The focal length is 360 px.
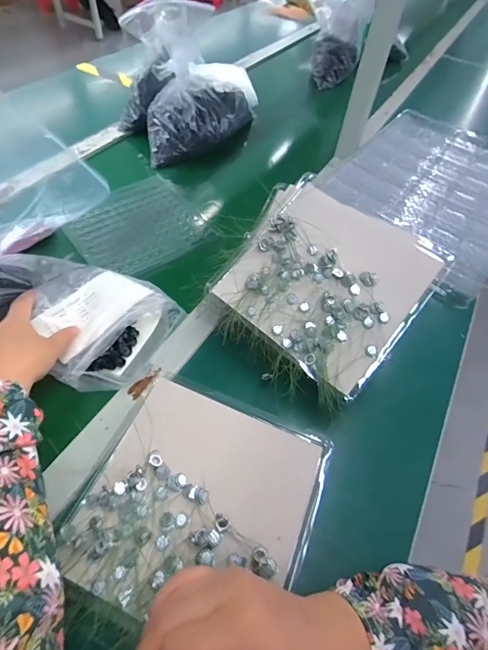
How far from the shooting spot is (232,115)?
779 mm

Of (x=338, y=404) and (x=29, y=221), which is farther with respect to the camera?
(x=29, y=221)

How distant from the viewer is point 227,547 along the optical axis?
314 mm

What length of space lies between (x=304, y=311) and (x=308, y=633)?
28.2cm

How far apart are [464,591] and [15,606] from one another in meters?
0.321

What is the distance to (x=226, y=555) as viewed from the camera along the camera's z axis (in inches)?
12.24

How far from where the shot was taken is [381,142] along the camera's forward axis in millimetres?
727

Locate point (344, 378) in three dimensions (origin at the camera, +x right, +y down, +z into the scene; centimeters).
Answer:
(10.7, 5.7, 38.6)

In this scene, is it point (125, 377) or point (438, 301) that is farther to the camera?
point (438, 301)

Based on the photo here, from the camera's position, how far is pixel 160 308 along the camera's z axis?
46.5 centimetres

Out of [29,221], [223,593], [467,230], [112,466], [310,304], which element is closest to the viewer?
[223,593]

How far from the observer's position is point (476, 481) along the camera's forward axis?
4.091ft

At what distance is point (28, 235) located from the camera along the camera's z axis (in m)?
0.542

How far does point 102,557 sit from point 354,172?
26.61 inches

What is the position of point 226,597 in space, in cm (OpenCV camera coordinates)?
(-1.0, 15.3, 20.2)

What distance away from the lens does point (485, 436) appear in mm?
1294

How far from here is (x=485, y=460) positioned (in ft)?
4.195

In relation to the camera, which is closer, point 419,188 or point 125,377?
point 125,377

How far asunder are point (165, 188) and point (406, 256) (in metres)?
0.430

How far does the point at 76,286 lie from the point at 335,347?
330mm

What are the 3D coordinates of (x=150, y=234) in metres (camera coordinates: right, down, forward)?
(-0.154, -0.150, 0.595)

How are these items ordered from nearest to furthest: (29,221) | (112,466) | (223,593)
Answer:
(223,593) → (112,466) → (29,221)

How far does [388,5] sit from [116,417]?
75.4 centimetres
